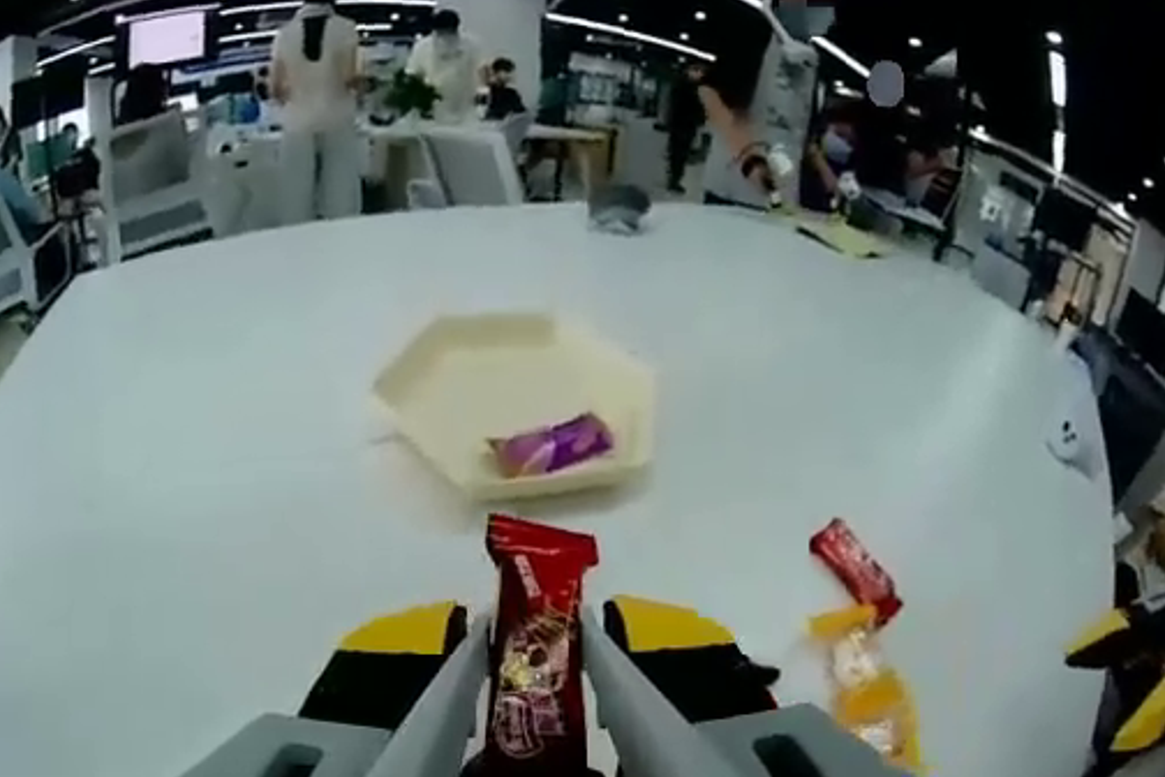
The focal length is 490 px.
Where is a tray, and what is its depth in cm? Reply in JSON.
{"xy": [475, 380], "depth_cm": 39.5}
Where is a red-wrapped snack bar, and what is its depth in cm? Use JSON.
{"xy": [530, 764], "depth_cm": 7.8}
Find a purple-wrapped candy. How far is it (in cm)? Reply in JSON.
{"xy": [551, 449], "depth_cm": 31.3}
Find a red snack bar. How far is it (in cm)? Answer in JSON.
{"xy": [840, 549], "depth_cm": 25.9}
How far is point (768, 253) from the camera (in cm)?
87.5
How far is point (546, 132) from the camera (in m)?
2.88
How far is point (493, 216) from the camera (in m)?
0.87
